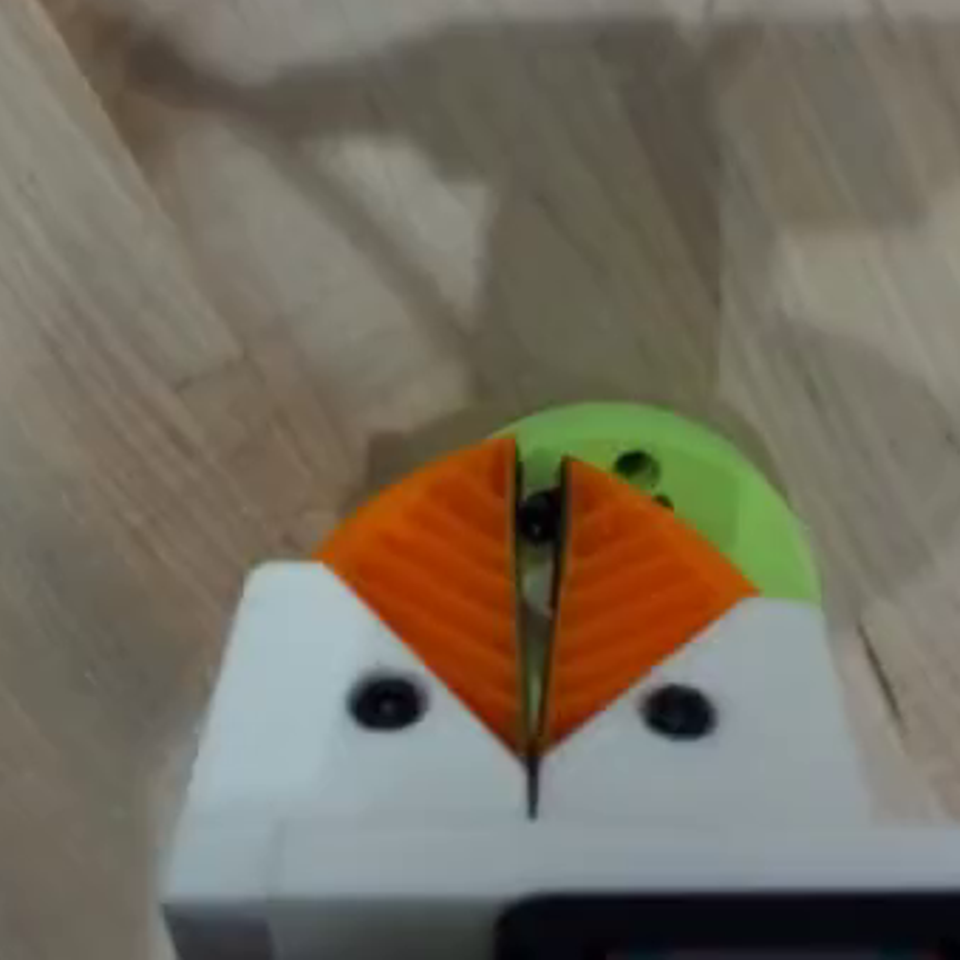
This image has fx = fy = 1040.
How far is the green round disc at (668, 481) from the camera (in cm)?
20.4
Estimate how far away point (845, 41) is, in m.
0.207
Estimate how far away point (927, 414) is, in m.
0.226
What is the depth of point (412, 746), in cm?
12.7
